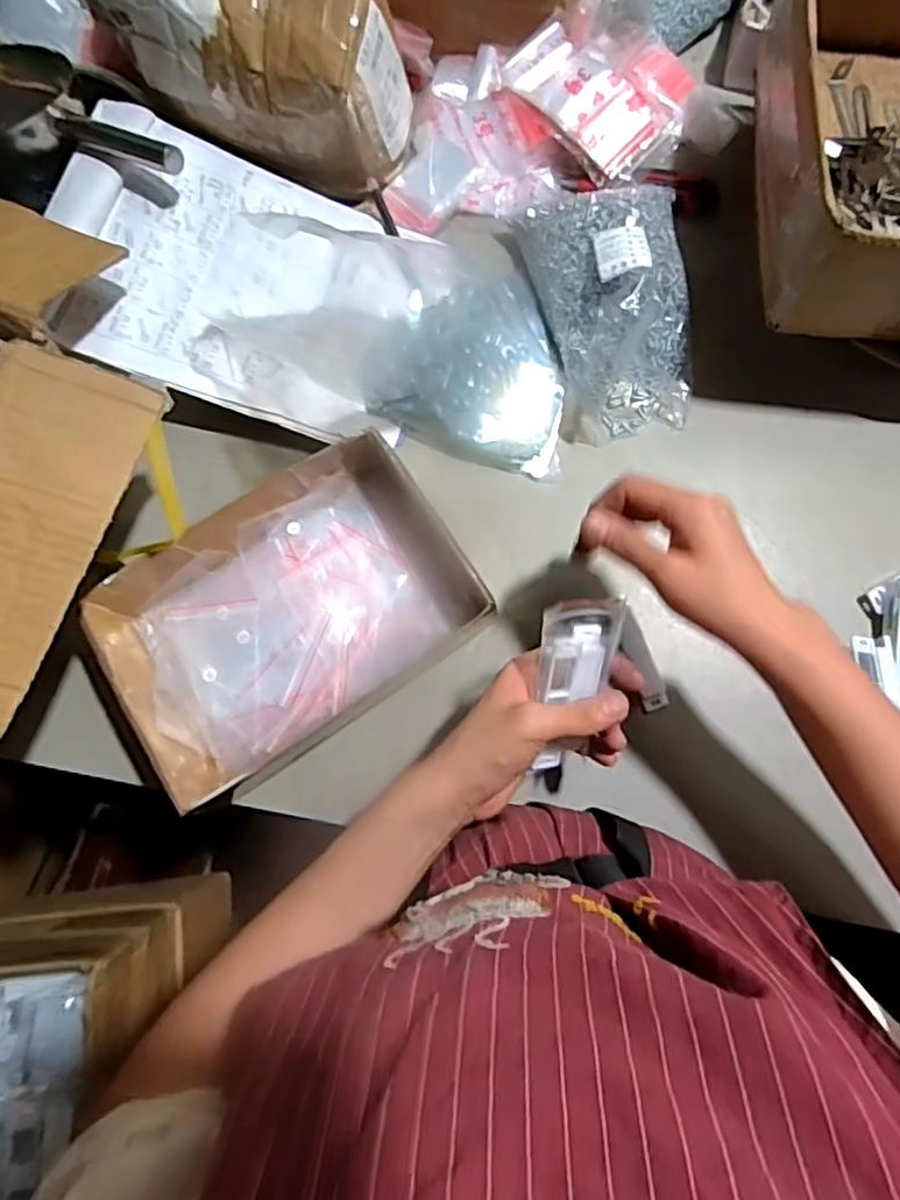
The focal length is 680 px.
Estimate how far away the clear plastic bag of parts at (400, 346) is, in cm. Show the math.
Edge pixels: (205, 302), (560, 381)
True size ~ 32.5 cm
Size in pixels = sqrt((560 - 205)**2 + (381 - 302)**2) = 364 px
Depth = focal length * true size / size in pixels = 680 * 32.5 / 364 = 60.7 cm
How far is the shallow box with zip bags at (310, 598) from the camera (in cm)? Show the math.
Edge pixels: (122, 715), (443, 522)
True size ~ 28.6 cm
Size in pixels = sqrt((443 - 122)**2 + (715 - 522)**2) = 375 px
Depth = focal length * true size / size in pixels = 680 * 28.6 / 375 = 51.9 cm
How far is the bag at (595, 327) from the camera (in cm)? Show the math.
Edge pixels: (581, 192), (637, 434)
True size ~ 22.1 cm
Size in pixels = sqrt((637 - 581)**2 + (434 - 192)**2) = 248 px
Depth = focal length * true size / size in pixels = 680 * 22.1 / 248 = 60.6 cm
